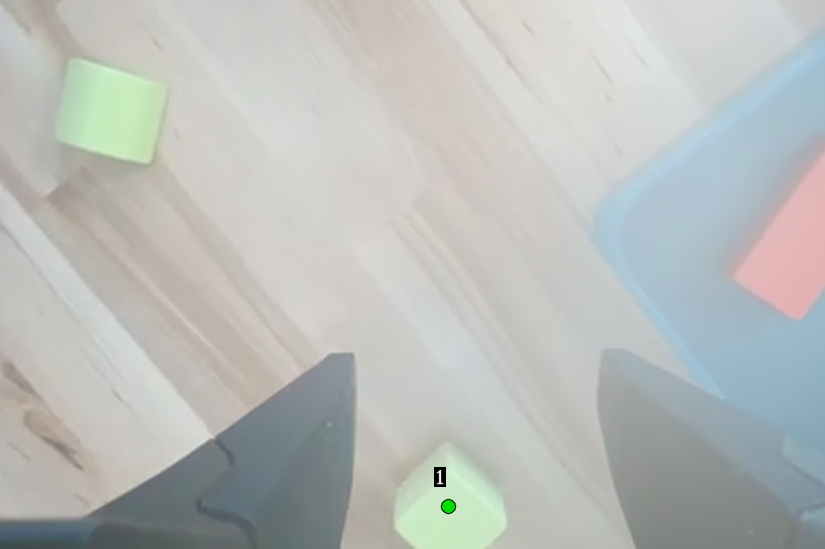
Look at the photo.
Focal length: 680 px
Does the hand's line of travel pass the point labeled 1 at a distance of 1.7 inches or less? no
